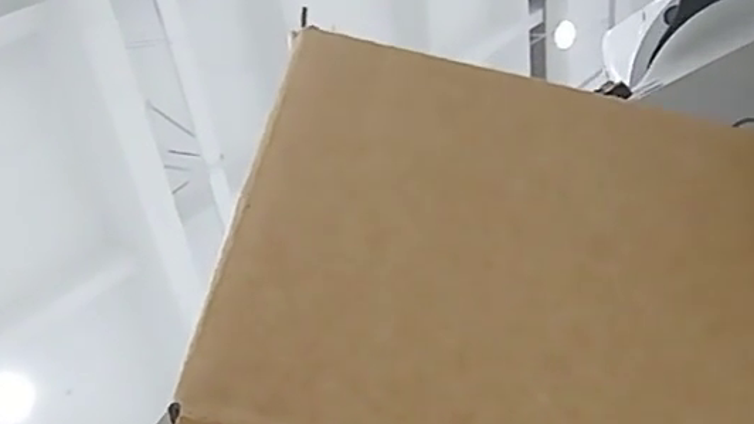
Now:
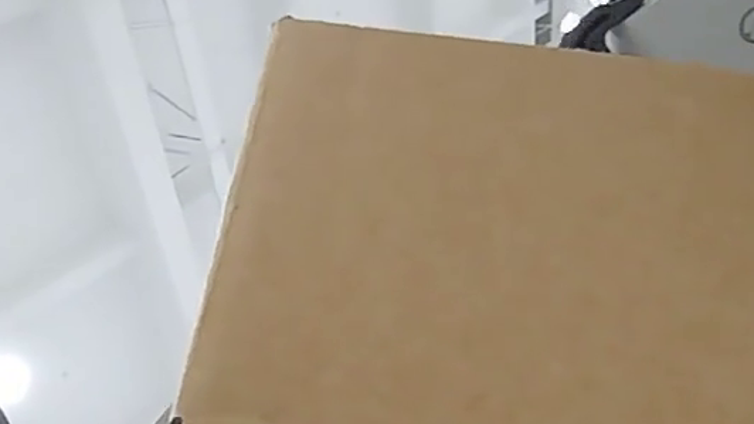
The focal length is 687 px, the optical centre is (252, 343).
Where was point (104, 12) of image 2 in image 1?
[101, 32]
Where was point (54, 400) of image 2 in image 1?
[56, 419]
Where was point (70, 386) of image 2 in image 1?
[74, 404]
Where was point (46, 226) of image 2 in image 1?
[47, 245]
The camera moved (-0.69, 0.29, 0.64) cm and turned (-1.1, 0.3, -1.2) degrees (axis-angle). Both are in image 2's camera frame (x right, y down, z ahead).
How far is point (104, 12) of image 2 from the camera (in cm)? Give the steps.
Same point in image 1: (101, 32)
Lens distortion: small
Corrected for the turn = (101, 32) rotated by (1.1, -0.3, 1.2) degrees = (103, 12)
Parallax in x = 103 - 104 = -1 px, too small to triangulate
Estimated depth: about 305.0 cm
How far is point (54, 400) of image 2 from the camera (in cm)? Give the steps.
Same point in image 1: (56, 419)
Lens distortion: small
Corrected for the turn = (56, 419) rotated by (1.1, -0.3, 1.2) degrees = (51, 402)
Parallax in x = 51 - 54 = -3 px, too small to triangulate
Estimated depth: about 368.2 cm
